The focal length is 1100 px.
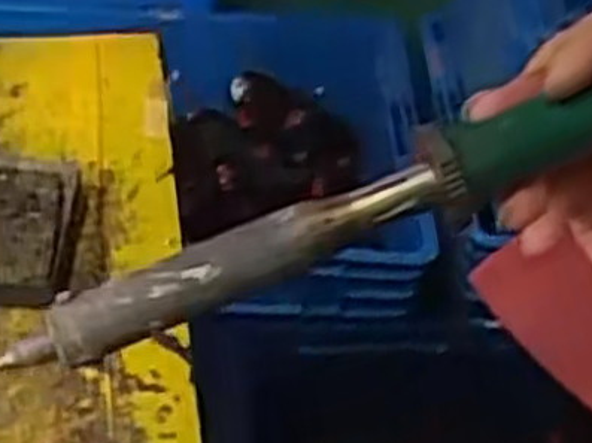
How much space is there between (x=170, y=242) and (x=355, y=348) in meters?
0.562

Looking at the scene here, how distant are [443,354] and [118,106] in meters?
0.595

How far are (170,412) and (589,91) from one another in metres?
0.195

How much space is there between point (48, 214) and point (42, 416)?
0.092 metres

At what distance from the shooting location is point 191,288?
31.5 cm

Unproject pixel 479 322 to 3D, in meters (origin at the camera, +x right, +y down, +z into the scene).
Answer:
(0.178, 0.098, 1.060)

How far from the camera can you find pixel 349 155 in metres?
1.324

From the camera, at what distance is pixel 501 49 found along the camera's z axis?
1.104 m

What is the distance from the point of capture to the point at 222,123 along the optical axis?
1.255 m

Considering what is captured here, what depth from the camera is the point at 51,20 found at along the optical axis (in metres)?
1.271

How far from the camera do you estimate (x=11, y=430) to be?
405 millimetres

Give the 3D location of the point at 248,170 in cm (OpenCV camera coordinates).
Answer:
(-5.2, -5.5, 120.0)

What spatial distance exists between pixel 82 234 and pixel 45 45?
0.415 ft

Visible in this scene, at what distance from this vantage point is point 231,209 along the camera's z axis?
1.179 metres

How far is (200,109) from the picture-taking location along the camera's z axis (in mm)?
1257

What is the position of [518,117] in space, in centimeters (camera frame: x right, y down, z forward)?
(6.6, -3.1, 32.6)

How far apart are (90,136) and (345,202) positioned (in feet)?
0.791

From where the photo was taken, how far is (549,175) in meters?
0.332
